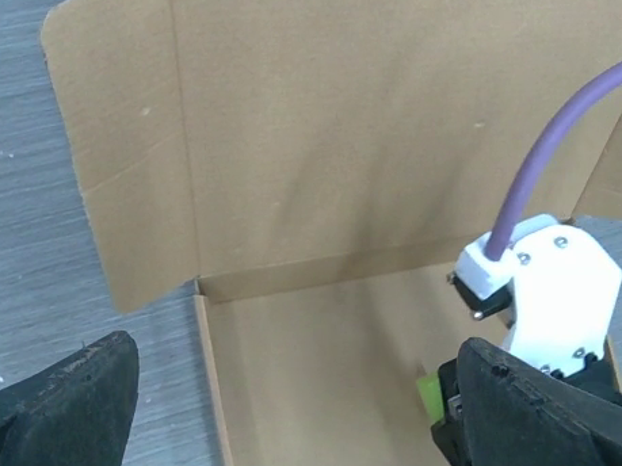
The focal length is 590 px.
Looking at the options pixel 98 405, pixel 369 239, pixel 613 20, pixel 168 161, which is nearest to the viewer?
pixel 98 405

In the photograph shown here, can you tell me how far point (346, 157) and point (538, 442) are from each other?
22.7 cm

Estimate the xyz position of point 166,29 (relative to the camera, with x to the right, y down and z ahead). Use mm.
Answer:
(-57, -80, 234)

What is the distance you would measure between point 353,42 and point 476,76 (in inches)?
2.79

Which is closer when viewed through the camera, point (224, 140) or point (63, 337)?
point (224, 140)

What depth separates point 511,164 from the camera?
34.6 cm

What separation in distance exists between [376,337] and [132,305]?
182 mm

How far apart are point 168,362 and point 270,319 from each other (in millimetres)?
74

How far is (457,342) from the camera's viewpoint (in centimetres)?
42.3

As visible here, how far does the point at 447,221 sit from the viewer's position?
36.6 centimetres

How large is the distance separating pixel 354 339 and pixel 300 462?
0.299ft

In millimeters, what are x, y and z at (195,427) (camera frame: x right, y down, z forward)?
(-75, 127, 374)

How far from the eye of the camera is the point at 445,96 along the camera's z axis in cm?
29.8

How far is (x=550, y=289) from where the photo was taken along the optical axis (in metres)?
0.238

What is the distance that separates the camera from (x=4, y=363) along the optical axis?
1.183ft

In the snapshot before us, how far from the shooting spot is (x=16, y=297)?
0.371m

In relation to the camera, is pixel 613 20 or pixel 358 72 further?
pixel 613 20

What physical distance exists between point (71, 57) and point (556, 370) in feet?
0.783

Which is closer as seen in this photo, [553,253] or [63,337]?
[553,253]

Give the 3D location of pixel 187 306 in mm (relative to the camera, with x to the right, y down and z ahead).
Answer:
(-83, 50, 391)

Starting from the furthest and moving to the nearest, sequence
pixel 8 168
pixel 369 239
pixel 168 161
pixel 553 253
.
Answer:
1. pixel 8 168
2. pixel 369 239
3. pixel 168 161
4. pixel 553 253

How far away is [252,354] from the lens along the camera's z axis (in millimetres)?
393

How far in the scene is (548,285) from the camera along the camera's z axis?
0.780 feet
